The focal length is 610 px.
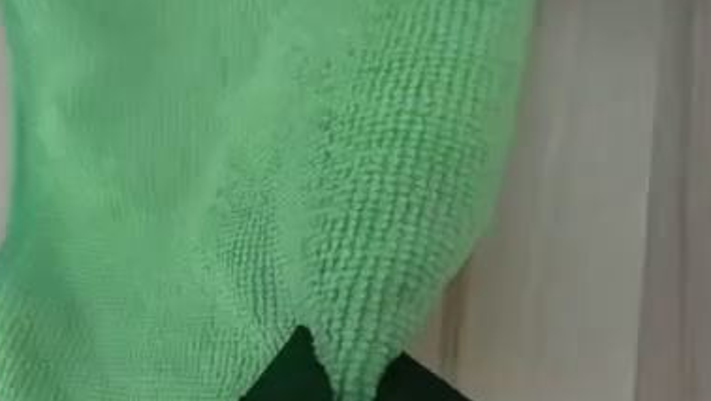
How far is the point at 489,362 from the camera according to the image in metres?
0.157

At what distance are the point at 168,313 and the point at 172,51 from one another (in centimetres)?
7.1

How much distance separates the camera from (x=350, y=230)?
0.099 m

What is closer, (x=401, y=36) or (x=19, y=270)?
(x=401, y=36)

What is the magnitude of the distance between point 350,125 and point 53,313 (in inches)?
4.13

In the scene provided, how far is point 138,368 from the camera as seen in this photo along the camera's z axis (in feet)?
0.494

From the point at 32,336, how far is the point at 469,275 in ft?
0.387

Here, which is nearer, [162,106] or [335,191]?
[335,191]

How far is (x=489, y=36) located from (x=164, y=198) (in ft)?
0.298

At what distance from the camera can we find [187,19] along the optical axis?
0.164 metres

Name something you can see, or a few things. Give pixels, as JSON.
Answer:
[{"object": "bright green towel", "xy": [277, 153]}]

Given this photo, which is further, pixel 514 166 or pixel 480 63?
pixel 514 166

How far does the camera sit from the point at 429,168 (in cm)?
10.4

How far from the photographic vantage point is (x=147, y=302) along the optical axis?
154 mm

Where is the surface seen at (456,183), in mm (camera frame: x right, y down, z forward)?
(17, -3, 106)

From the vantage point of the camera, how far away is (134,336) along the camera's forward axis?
15.3 cm

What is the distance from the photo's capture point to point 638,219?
0.157 metres

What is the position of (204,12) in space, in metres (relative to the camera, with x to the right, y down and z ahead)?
(-0.041, -0.050, 0.163)
